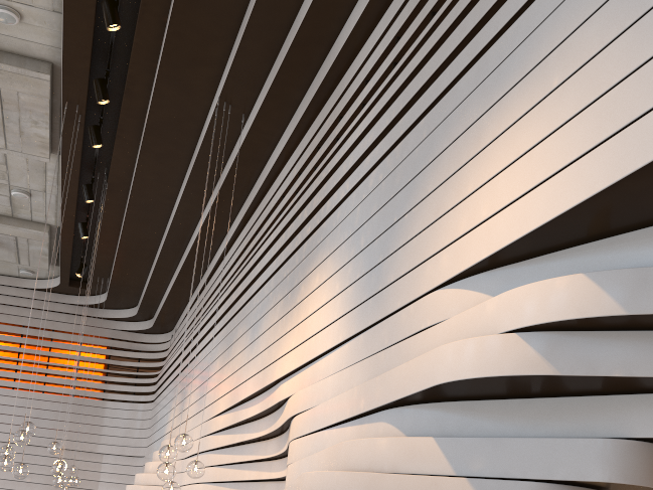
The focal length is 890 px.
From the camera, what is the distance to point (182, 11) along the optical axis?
7.64 m

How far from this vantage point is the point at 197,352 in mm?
11804

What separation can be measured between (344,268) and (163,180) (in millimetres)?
5753

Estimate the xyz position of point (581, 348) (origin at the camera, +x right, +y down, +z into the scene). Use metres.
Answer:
(0.94, 0.38, 3.30)

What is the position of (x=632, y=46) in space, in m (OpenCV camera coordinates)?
(0.99, -0.63, 3.08)

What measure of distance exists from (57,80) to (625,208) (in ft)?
25.7

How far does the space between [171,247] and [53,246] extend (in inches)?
137

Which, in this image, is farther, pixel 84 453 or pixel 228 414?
pixel 84 453

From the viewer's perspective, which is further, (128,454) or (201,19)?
(128,454)

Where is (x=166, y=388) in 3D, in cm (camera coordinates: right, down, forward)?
(-270, 240, 1473)

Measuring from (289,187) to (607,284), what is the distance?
552 cm

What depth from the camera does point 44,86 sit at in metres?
9.61

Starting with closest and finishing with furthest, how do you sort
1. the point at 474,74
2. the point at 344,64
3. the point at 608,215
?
the point at 608,215 → the point at 474,74 → the point at 344,64

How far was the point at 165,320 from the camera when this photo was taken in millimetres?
16498

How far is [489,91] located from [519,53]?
0.26 metres

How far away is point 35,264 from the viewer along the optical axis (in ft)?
52.6

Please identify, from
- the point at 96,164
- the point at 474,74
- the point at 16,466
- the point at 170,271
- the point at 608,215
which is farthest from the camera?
the point at 170,271

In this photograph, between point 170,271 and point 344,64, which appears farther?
point 170,271

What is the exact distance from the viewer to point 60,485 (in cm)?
1049

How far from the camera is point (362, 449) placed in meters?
4.20

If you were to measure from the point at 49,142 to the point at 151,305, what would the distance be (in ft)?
18.9

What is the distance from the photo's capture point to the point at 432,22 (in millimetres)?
5198

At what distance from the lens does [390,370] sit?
4.36 meters
